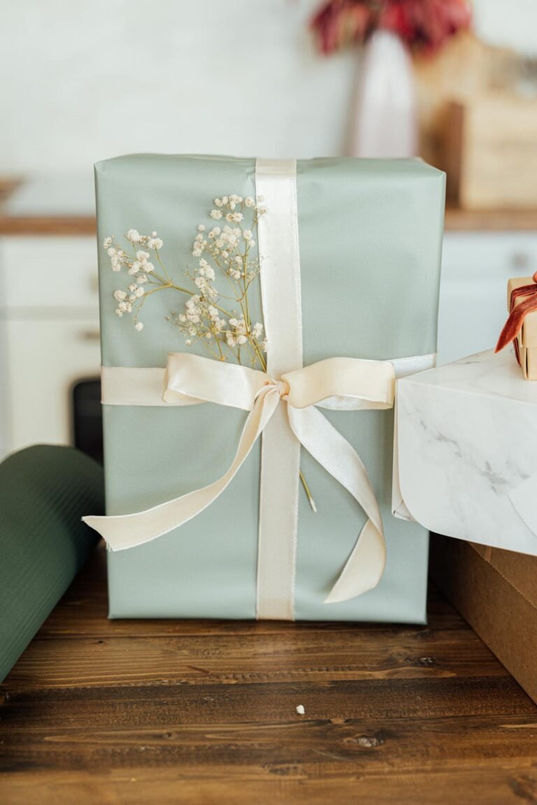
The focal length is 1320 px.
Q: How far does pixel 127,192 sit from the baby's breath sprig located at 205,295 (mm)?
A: 85 mm
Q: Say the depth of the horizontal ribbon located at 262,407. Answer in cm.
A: 88.8 cm
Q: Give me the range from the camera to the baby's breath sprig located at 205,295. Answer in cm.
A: 88.4 cm
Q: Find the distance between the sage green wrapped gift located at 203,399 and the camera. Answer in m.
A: 0.884 m
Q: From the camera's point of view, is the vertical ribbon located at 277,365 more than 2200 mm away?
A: no
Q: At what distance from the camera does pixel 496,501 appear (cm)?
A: 81.7 cm
